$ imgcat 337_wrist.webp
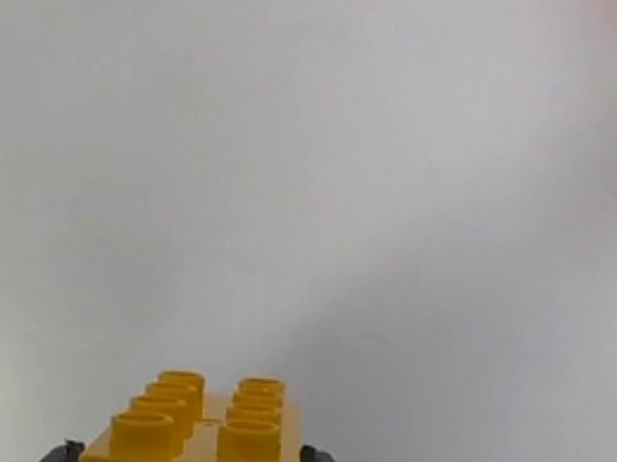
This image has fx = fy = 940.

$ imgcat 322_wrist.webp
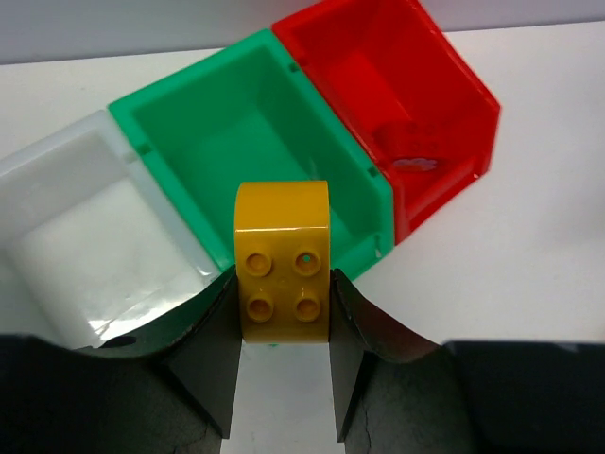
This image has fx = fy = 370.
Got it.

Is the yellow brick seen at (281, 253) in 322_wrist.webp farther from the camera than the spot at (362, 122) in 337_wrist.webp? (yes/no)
no
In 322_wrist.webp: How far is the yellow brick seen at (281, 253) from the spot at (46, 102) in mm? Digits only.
276
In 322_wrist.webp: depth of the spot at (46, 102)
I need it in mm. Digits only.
288
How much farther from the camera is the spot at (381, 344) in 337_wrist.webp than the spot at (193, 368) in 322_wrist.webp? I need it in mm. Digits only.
265
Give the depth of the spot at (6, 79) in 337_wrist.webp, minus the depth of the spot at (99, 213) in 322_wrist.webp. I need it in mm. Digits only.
50
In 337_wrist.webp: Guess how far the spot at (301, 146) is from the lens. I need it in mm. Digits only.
348
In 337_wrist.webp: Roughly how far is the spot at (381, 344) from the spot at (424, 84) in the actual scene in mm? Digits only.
100
